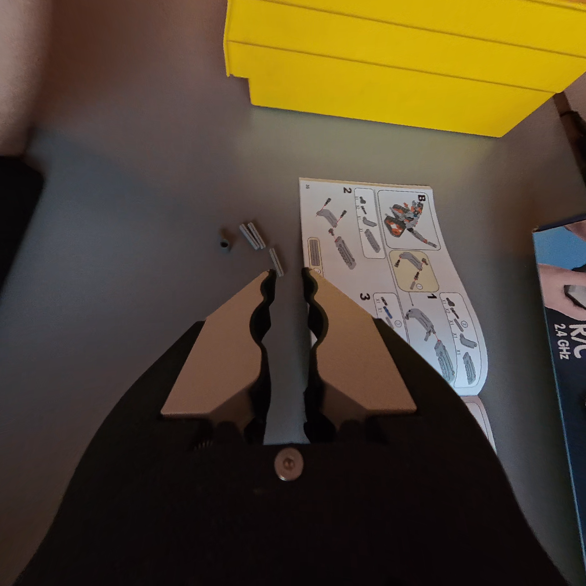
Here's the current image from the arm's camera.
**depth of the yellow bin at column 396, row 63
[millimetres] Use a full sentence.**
The camera sees the yellow bin at column 396, row 63 at a depth of 193 millimetres.

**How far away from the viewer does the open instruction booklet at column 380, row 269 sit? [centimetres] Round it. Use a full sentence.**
The depth of the open instruction booklet at column 380, row 269 is 19 centimetres.

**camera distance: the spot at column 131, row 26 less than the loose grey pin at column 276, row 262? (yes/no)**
No

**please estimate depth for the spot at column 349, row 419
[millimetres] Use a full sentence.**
The range from the camera to the spot at column 349, row 419 is 66 millimetres.

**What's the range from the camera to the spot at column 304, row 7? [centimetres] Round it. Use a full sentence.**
The spot at column 304, row 7 has a depth from the camera of 16 centimetres.

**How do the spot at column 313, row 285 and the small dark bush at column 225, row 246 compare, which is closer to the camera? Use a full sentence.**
In the comparison between the spot at column 313, row 285 and the small dark bush at column 225, row 246, the closer to the camera is the spot at column 313, row 285.

